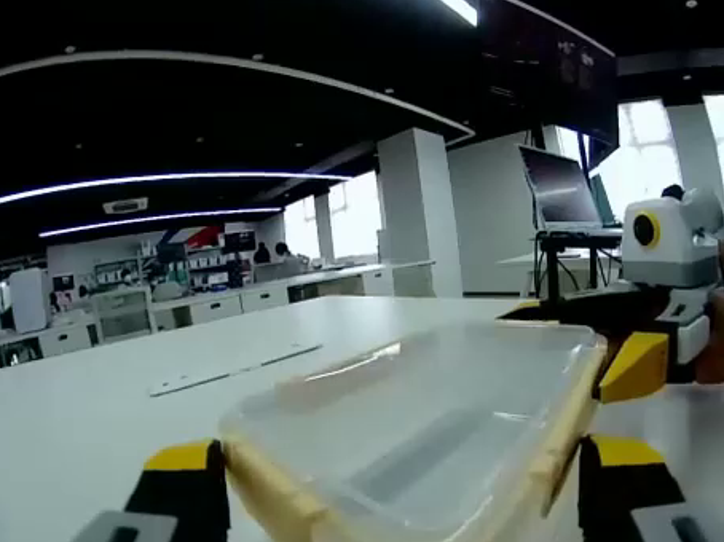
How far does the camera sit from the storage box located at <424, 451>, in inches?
8.3 inches.
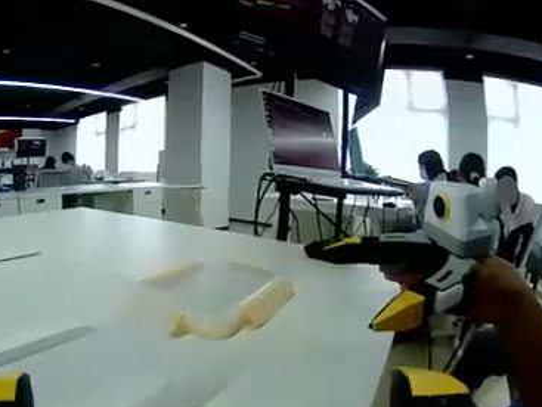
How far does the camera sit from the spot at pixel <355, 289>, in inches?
16.8 inches.
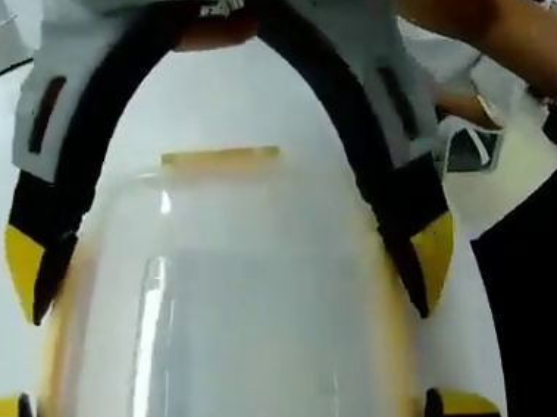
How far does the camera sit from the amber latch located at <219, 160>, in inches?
10.2 inches.
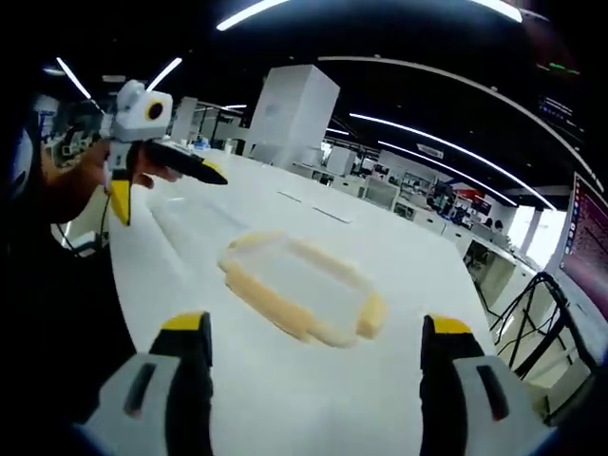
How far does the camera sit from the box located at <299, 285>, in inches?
10.1 inches.
